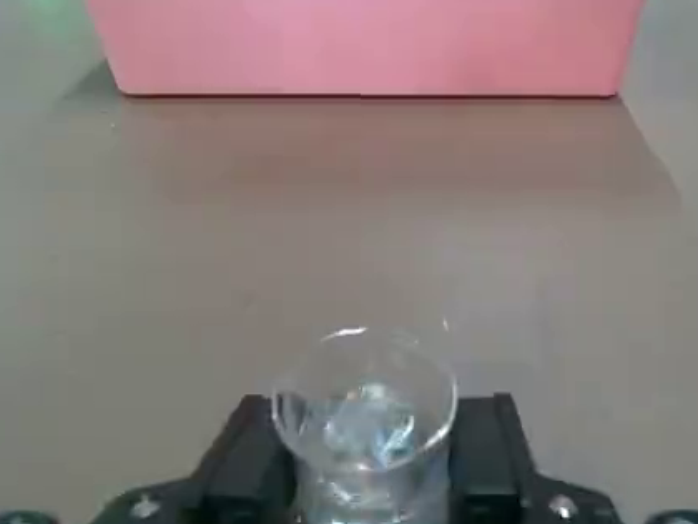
Q: In the actual world, the pink rectangular tub at (364, 0) is how far from the surface at (150, 310)?
A: 199 millimetres.
Q: From this vantage point, how far off is the pink rectangular tub at (364, 0)?
A: 336 millimetres.
Q: Say the depth of the surface at (678, 366).
A: 200 millimetres.
Q: What's the camera depth reading for the surface at (441, 7)?
A: 334 millimetres.
Q: Give me the depth of the surface at (235, 262).
A: 260 millimetres.
